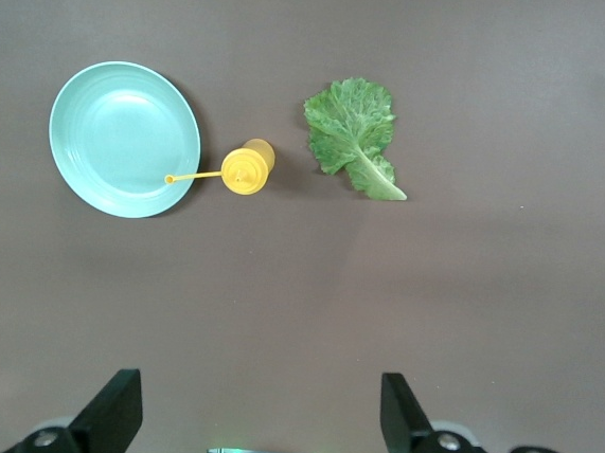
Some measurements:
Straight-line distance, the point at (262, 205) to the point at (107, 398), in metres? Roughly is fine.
I'd say 0.45 m.

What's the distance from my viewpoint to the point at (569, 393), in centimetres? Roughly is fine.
Depth: 65 cm.

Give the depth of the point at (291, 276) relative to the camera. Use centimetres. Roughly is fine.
I'd say 60 cm.

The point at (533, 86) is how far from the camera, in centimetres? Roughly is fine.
Close to 52 cm.

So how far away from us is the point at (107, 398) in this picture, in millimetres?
Estimated at 125 mm.

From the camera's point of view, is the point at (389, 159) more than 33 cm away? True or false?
True

